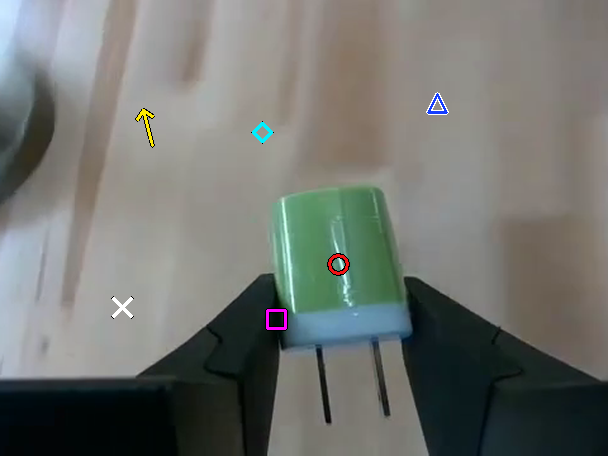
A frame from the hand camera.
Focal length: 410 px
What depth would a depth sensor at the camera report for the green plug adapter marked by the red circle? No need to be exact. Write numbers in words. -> Eighty-one millimetres.
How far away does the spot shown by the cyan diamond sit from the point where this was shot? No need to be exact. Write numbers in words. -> One hundred eighty-nine millimetres.
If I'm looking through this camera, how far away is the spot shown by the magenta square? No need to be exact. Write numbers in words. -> Eighty-five millimetres.
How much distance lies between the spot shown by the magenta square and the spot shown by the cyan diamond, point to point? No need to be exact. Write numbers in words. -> One hundred twenty-three millimetres.
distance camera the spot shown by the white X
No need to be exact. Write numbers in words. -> One hundred seventy-six millimetres.
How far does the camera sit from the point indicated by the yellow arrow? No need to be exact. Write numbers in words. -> Two hundred one millimetres.
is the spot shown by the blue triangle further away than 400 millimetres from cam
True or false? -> False.
